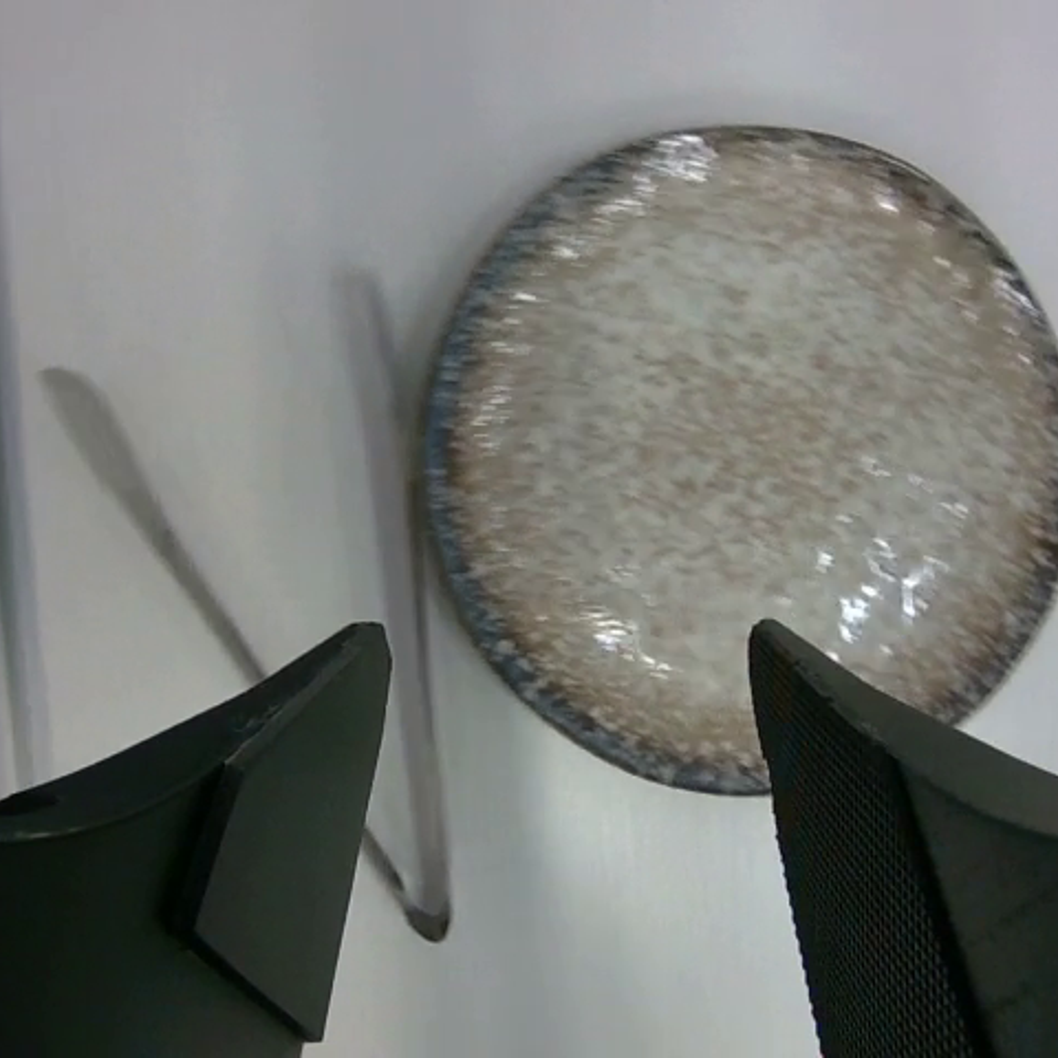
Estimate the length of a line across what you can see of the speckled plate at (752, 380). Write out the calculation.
Actual span ≈ 27.0 cm
Edges: (443, 561), (1052, 337)
Span in pixels = √((1052 − 443)² + (561 − 337)²) = 649 px
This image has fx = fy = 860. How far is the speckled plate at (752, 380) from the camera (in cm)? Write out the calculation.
Distance from the camera = focal length × actual span ÷ span in pixels = 860 × 27.0 ÷ 649 = 35.8 cm
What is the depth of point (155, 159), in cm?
35.5
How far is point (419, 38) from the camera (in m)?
0.360
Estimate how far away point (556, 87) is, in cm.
36.3
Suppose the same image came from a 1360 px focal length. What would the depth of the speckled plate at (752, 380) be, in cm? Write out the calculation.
Distance from the camera = focal length × actual span ÷ span in pixels = 1360 × 27.0 ÷ 649 = 56.6 cm
